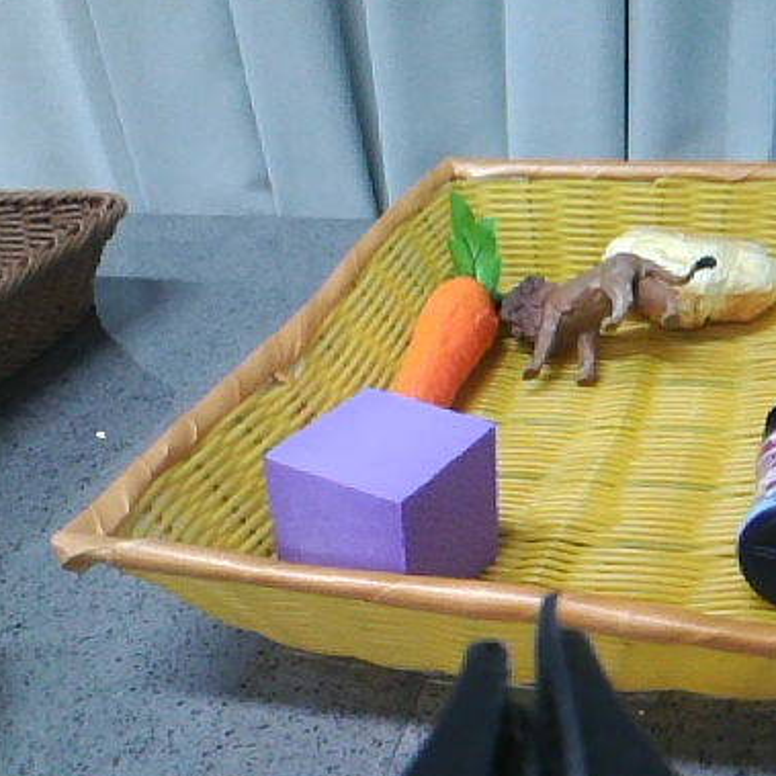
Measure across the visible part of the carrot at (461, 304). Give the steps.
Actual span ≈ 3.6 cm
Opposite edges: (431, 294), (497, 316)
Span in the image = √((497 - 431)² + (316 - 294)²) = 70 px
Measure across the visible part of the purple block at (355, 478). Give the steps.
Actual span ≈ 8.4 cm
Opposite edges: (266, 471), (496, 489)
Span in the image = √((496 - 266)² + (489 - 471)²) = 231 px
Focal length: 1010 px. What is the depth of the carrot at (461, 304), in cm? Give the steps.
Distance = focal length × actual span / span in the image = 1010 × 3.6 / 70 = 51.9 cm
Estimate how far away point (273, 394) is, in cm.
43.5
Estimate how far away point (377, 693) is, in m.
0.35
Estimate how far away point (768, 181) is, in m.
0.57
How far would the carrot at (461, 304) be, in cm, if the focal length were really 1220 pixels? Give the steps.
Distance = focal length × actual span / span in the image = 1220 × 3.6 / 70 = 62.7 cm
